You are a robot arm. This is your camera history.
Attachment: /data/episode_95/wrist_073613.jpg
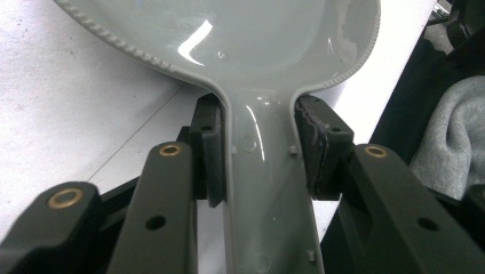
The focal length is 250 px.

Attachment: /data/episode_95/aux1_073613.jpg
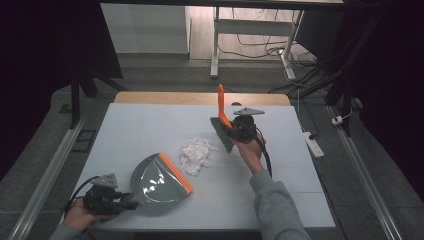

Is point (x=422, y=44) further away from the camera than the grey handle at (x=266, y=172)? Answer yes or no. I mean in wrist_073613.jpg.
yes
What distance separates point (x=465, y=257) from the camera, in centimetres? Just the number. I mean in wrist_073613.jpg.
4.6
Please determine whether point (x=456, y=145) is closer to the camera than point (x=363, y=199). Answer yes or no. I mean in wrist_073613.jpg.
no
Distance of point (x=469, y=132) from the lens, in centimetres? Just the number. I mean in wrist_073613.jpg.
24.5
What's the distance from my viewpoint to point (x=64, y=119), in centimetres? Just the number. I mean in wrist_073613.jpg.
11.0
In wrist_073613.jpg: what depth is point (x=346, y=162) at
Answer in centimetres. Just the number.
8.0
